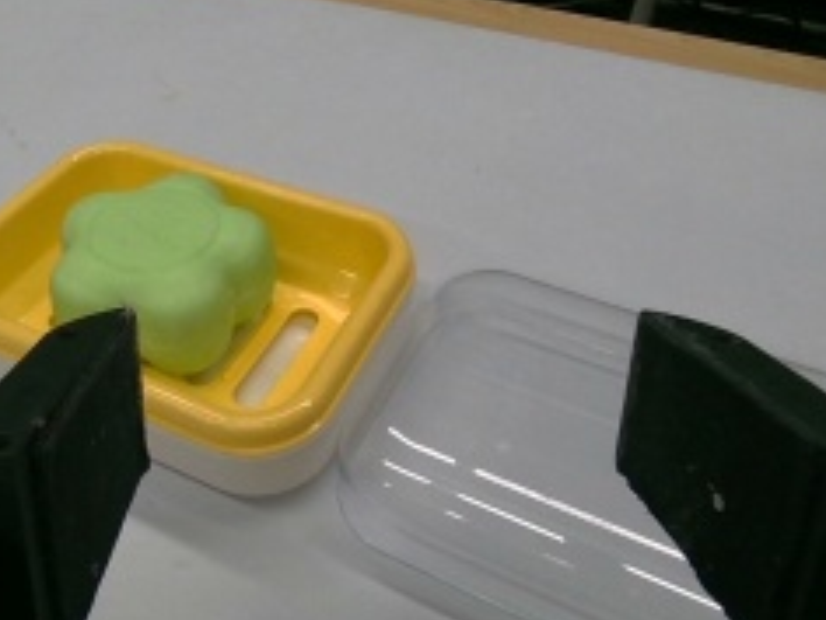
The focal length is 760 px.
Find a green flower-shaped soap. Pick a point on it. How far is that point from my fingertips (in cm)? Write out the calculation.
Where the fingertips would meet: pixel (377, 376), depth ≈ 11.2 cm
Green flower-shaped soap: pixel (166, 274), depth ≈ 20.4 cm
Forward = object depth - fingertip depth = 20.4 - 11.2 = 9.2 cm
Right of the fingertips ≈ -4.9 cm
Down from the fingertips ≈ -2.2 cm
Total distance = √(forward² + right² + down²) = √(9.2² + (-4.9)² + (-2.2)²) = 10.7 cm
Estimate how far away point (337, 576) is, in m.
0.19
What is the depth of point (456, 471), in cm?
21.1
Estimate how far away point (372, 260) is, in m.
0.23
